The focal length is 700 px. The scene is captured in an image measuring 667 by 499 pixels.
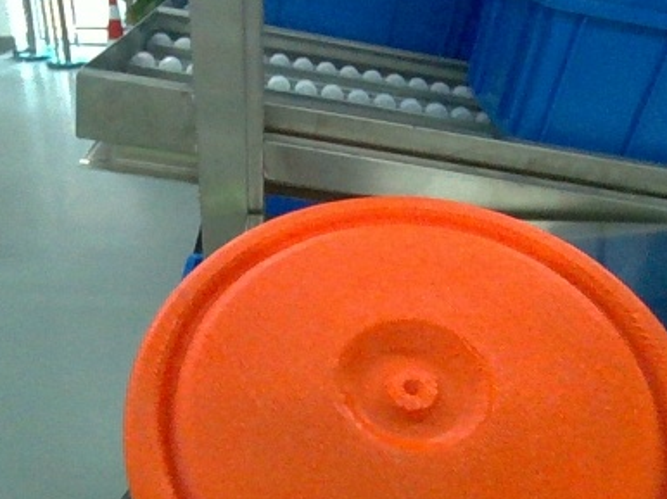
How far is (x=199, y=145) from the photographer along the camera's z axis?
69.3 centimetres

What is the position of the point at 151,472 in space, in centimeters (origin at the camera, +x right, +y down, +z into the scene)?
(-1.6, 2.0, 6.1)

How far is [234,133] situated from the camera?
690mm

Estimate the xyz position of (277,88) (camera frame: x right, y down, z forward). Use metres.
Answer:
(-0.075, -0.212, 0.937)

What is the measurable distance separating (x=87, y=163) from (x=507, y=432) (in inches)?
29.54

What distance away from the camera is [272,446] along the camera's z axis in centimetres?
6.2

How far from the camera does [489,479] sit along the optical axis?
62 mm

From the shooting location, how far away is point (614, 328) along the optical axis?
6.6cm

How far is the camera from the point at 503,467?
0.203ft

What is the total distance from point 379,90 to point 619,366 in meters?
1.031

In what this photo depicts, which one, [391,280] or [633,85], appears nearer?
[391,280]

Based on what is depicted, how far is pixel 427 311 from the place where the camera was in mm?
65

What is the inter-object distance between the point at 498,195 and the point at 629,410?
70.0 centimetres

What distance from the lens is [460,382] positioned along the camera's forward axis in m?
0.064

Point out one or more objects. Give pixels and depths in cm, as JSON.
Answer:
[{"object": "orange bowl", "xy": [413, 425], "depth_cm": 6.3}]

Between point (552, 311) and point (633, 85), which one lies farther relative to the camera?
point (633, 85)

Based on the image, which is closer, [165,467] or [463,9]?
[165,467]
